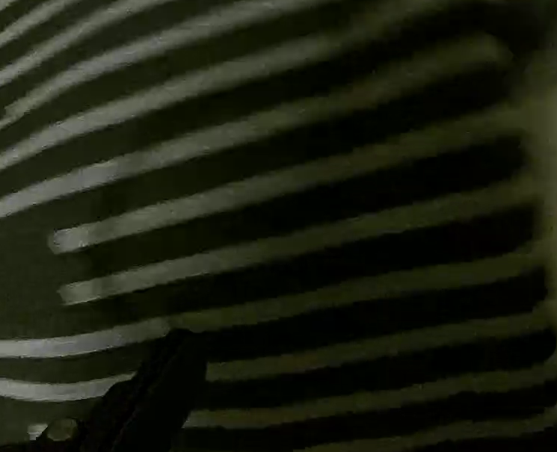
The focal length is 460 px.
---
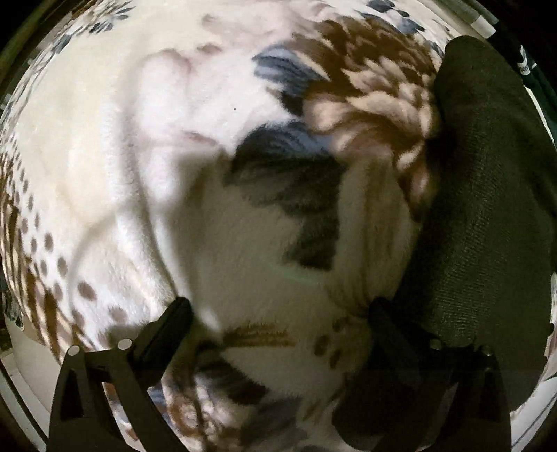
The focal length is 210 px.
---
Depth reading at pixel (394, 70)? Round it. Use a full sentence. In camera coordinates, pixel (394, 70) has a depth of 8 centimetres.
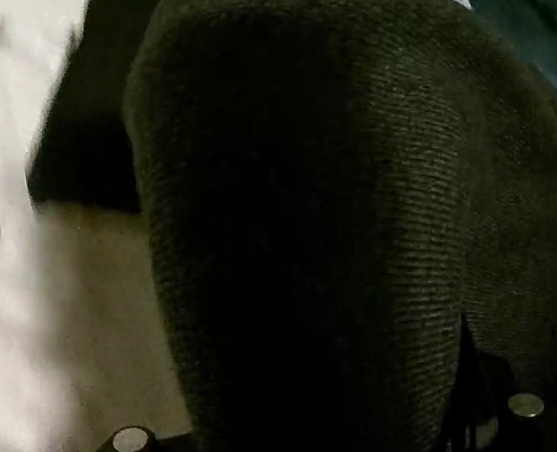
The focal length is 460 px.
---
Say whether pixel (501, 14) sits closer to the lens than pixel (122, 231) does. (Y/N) N.
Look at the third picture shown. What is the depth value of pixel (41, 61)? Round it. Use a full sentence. The camera is separated from pixel (41, 61) by 25 centimetres.
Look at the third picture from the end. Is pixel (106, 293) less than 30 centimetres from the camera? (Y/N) Y.
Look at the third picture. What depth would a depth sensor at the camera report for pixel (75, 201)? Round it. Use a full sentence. Measured from the camera, pixel (75, 201) is 25 centimetres away.
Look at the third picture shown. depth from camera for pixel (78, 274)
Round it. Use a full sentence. From the lens, pixel (78, 274) is about 25 centimetres away.
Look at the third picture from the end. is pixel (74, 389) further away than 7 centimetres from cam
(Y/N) Y.
